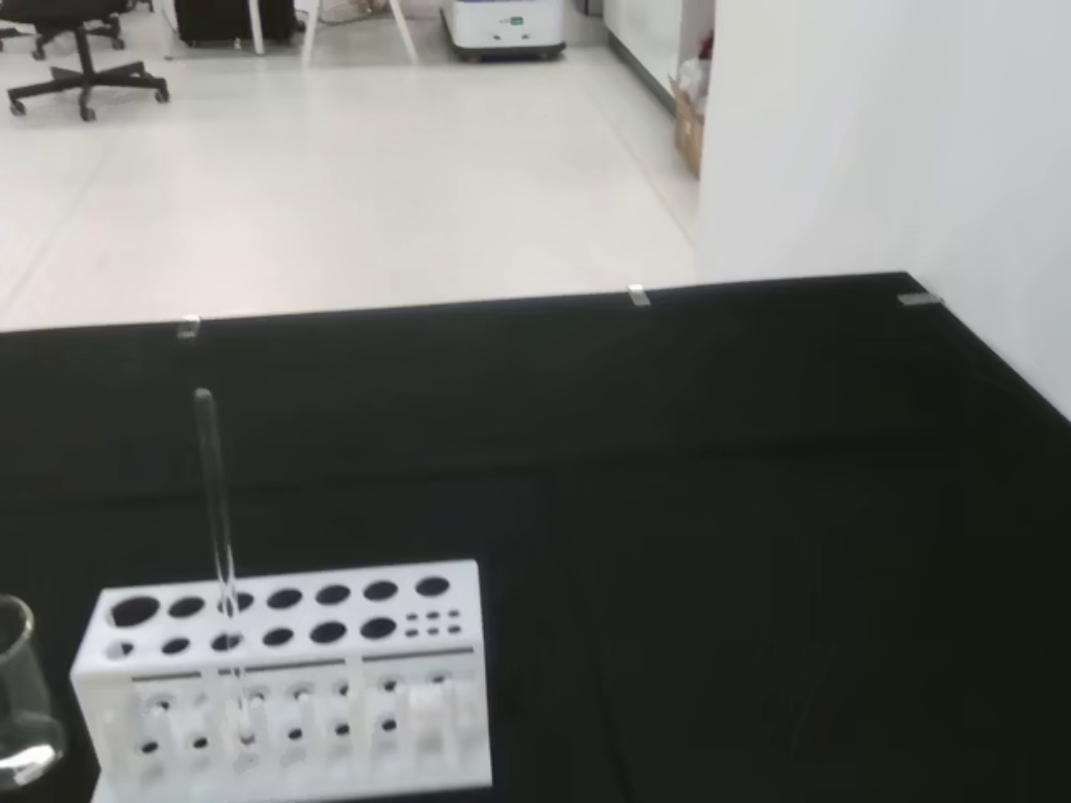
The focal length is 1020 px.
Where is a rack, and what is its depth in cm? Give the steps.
Position in the image: (286, 676)
Edge pixels: (81, 706), (486, 672)
Size in the image = sqrt((486 - 81)^2 + (706 - 672)^2) = 406 px
Physical size: about 22.9 cm
Distance = focal length * physical size / size in the image = 1020 * 22.9 / 406 = 57.5 cm
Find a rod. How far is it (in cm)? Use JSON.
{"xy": [218, 517], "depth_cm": 55.8}
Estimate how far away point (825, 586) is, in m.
0.76
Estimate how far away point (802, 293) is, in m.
1.19
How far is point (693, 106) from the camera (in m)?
3.62
